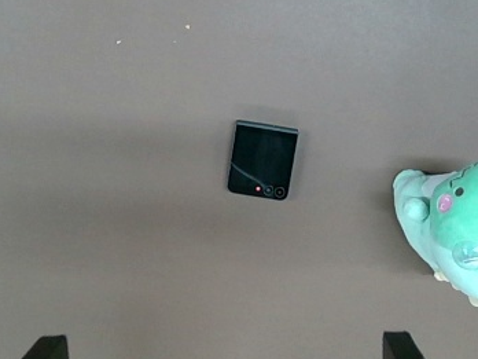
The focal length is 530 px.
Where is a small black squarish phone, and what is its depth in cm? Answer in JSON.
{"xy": [263, 160], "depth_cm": 61.2}
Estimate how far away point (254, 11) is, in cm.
59.2
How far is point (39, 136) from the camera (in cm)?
62.4
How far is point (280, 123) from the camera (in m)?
0.613
